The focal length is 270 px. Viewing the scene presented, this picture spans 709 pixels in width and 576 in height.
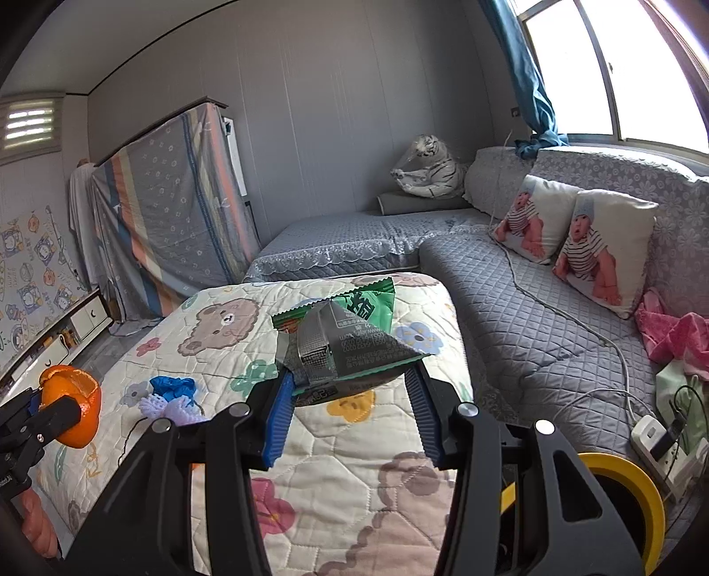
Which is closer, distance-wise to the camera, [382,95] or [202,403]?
[202,403]

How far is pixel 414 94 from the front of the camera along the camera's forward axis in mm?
1858

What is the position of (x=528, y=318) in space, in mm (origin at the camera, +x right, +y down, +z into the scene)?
(451, 78, 601)

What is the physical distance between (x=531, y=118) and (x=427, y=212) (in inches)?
42.18

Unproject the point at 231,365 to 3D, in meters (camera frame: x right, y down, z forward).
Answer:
(-0.219, 0.137, 0.434)

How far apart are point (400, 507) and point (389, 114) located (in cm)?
243.3

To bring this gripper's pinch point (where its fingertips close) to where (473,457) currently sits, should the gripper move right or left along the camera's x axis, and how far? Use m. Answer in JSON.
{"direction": "right", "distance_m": 0.030}

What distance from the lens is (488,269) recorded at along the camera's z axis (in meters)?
0.895

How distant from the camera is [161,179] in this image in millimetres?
1621

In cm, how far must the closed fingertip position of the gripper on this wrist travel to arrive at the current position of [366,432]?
19.0

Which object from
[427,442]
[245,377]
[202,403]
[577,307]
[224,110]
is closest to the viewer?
[427,442]

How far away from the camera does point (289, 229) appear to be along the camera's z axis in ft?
6.720

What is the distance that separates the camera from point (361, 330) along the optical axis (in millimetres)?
111

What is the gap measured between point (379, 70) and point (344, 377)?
8.288 ft

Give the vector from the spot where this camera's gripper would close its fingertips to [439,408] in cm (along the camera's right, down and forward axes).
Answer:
(2.7, 0.4, -4.7)

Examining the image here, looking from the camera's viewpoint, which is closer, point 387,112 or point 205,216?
point 205,216

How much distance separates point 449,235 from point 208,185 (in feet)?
5.435

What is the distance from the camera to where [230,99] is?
182.7 cm

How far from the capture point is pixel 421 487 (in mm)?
204

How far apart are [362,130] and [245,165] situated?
1.067 metres

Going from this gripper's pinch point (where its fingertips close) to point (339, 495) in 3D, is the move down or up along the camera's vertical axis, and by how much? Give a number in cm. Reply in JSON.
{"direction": "down", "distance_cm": 16.0}

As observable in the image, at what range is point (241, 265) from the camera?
76.34 inches

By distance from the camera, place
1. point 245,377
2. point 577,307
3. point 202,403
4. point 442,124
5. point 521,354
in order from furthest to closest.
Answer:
point 442,124, point 577,307, point 521,354, point 245,377, point 202,403

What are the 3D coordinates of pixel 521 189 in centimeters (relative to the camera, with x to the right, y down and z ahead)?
(81.6, -48.1, 108.9)

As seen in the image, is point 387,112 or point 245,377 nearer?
point 245,377

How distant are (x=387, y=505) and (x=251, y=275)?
1421 millimetres

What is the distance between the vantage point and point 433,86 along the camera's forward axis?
1.815m
